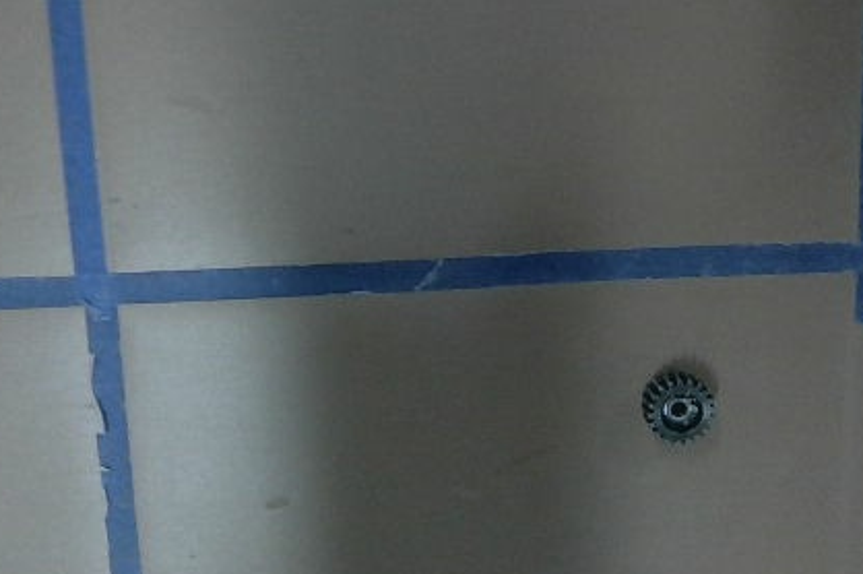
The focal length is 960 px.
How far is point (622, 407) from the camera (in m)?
0.31
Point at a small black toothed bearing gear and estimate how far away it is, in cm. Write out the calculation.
Pixel: (678, 399)
Opposite edges: (651, 380), (704, 432)
Span in the image = √((704 - 651)² + (432 - 380)²) = 74 px
Actual span ≈ 2.4 cm
Depth = focal length × actual span / span in the image = 960 × 2.4 / 74 = 31.1 cm
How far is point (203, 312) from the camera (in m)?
0.30
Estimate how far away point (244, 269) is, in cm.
29.8
